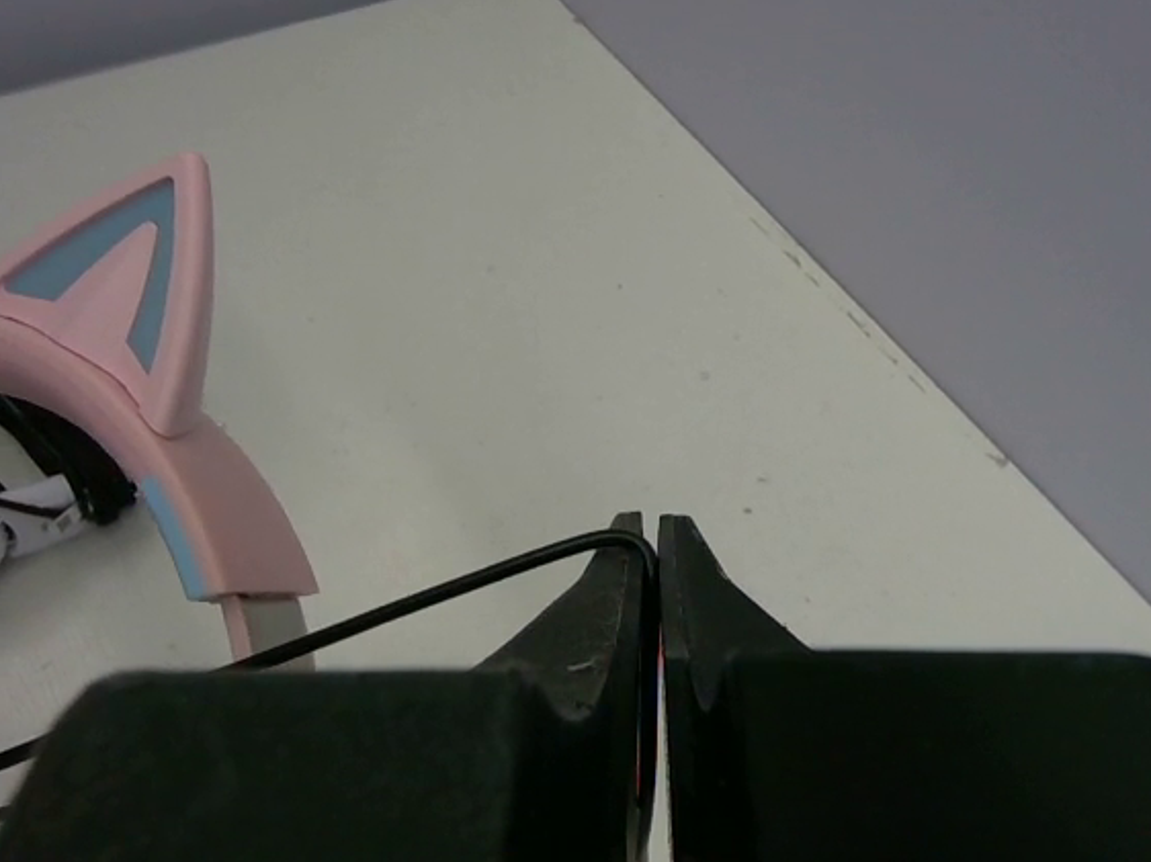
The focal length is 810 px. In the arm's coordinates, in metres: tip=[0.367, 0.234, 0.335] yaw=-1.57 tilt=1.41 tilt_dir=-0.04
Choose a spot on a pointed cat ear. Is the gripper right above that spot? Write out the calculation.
Pointed cat ear: at (113, 279)
Where the gripper would land: (508, 773)
Offset right in the image: about -0.098 m
Offset up in the image: about 0.035 m
Image right, in the arm's axes = (cos(yaw), sin(yaw)) = (cos(-1.57), sin(-1.57)) = (0.001, -1.000)
Image up, in the arm's axes = (-sin(yaw), cos(yaw)) = (1.000, 0.001)
Move = offset right * image right + offset up * image up = -0.098 * (0.001, -1.000) + 0.035 * (1.000, 0.001) = (0.035, 0.098) m
Goal = tip + move = (0.367, 0.234) + (0.035, 0.098) = (0.402, 0.332) m
Length of the move = sqrt(0.035^2 + 0.098^2) = 0.104 m
Lined up (within 0.02 m)? 0.104 >= 0.02, so no
